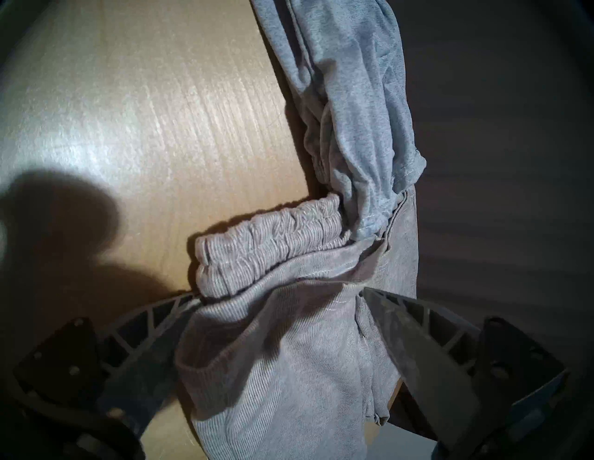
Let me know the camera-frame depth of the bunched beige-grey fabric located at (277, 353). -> 120 millimeters
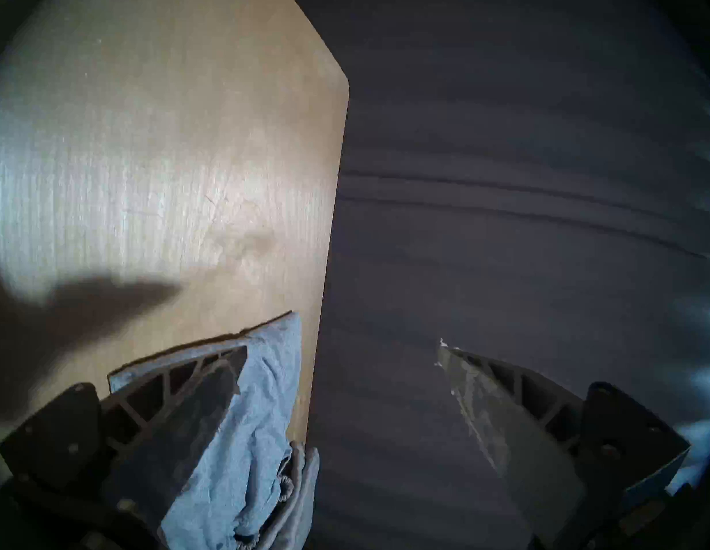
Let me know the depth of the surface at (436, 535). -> 911 millimeters
